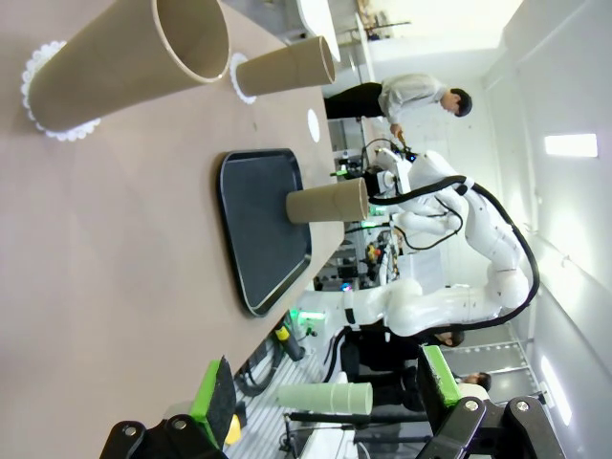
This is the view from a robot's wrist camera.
Operator: Is the point at (584,225) nearer the camera than the point at (315,120) is?
Robot: no
Operator: Is the point at (131,371) nearer the camera than the small white disc @ (315,125) is?
Robot: yes
Operator: Is the point at (510,167) nearer the camera than the point at (545,313) is?
Robot: no
Operator: Is the point at (506,369) nearer the camera than the point at (355,251) is?
Robot: no
